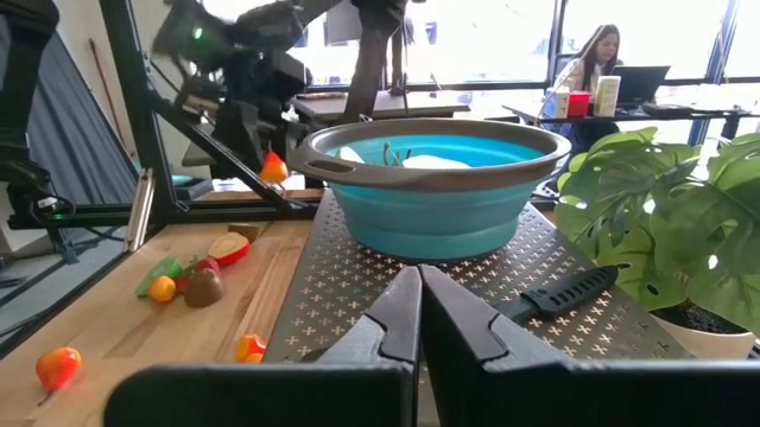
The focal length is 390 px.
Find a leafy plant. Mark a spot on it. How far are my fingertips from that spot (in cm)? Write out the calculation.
Where the fingertips would meet: at (425, 279), depth: about 10.9 cm
Leafy plant: at (658, 209), depth: about 24.4 cm
Ahead = object depth - fingertip depth = 24.4 - 10.9 = 13.5 cm
Right of the fingertips: about 16.3 cm
Down from the fingertips: about -2.1 cm
Total distance = sqrt(ahead^2 + right^2 + down^2) = sqrt(13.5^2 + 16.3^2 + (-2.1)^2) = 21.3 cm
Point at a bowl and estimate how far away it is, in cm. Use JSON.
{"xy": [425, 214], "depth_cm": 24.1}
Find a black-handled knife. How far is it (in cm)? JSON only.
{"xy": [548, 301], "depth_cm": 22.2}
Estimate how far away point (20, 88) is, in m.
0.654
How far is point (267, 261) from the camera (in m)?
0.572
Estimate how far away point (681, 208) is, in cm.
23.7
